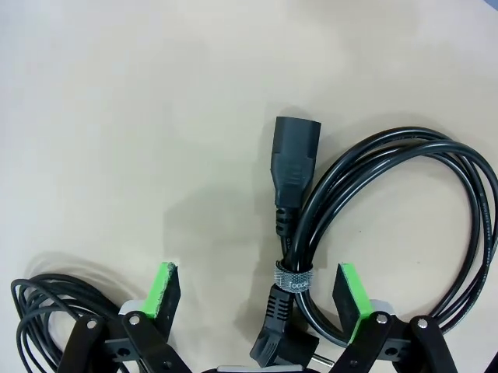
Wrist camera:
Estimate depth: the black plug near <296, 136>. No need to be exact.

13 cm

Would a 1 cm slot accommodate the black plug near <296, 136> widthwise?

Nope

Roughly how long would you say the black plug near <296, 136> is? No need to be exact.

6 cm

